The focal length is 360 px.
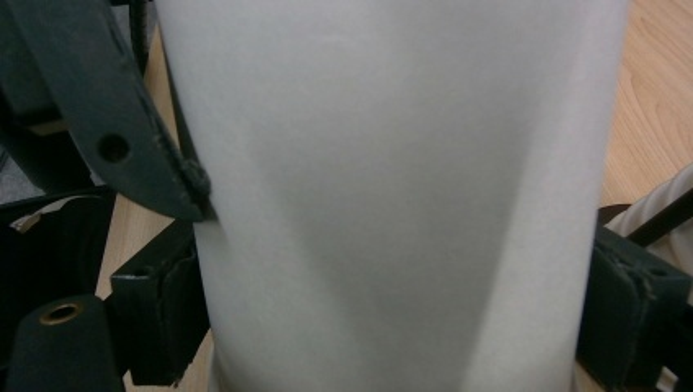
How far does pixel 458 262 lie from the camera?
0.172ft

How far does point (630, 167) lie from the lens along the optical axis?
218mm

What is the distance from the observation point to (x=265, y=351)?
0.202 ft

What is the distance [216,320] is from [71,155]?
0.434 meters

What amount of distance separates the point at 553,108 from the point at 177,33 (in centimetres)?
5.4

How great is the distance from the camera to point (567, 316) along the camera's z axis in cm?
6.3

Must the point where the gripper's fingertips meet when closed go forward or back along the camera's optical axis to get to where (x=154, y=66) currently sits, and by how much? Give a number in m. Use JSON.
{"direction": "forward", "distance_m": 0.151}

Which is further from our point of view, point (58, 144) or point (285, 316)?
point (58, 144)

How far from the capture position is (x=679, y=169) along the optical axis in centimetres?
21.8

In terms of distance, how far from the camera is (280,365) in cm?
6.1

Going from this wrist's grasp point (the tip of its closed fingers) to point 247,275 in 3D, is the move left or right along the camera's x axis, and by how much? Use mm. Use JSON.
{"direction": "left", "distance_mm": 25}

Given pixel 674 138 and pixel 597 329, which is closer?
pixel 597 329

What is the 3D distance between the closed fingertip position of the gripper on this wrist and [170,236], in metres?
0.059

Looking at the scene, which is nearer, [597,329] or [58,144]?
[597,329]

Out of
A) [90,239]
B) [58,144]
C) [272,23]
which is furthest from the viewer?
[58,144]

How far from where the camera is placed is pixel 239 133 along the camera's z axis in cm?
5.1

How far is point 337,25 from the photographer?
4.3 cm

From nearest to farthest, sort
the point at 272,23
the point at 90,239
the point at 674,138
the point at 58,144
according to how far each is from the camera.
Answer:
the point at 272,23 → the point at 674,138 → the point at 90,239 → the point at 58,144

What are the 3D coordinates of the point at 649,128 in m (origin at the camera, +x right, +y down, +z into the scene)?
(0.204, -0.045, 0.236)

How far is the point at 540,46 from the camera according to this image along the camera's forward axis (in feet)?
0.145

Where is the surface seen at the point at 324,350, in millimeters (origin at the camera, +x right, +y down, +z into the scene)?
(-4, 26, 58)

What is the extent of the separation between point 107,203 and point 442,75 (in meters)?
0.384

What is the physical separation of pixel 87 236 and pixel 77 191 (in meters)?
0.077

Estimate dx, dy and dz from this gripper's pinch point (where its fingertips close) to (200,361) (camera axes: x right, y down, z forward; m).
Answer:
(-0.071, 0.064, 0.038)

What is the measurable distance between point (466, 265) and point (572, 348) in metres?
0.035

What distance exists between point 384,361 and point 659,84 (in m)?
0.323

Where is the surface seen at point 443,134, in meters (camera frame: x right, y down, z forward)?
(0.013, -0.008, 0.046)
